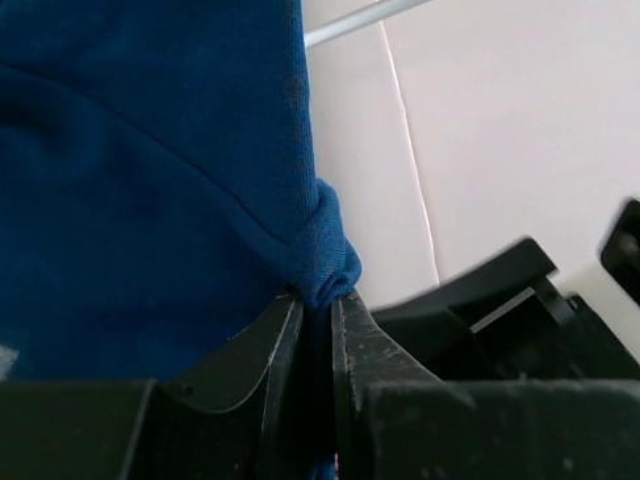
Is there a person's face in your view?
No, there isn't.
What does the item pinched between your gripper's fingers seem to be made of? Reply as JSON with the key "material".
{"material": "fabric"}
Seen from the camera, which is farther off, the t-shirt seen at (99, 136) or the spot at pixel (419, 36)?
I'd go with the spot at pixel (419, 36).
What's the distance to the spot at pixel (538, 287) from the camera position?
I'd say 22.7 cm.
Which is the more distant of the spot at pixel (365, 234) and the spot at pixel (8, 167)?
The spot at pixel (365, 234) is more distant.
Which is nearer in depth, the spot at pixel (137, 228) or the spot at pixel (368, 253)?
Should be the spot at pixel (137, 228).
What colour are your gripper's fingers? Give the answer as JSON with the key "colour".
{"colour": "black"}
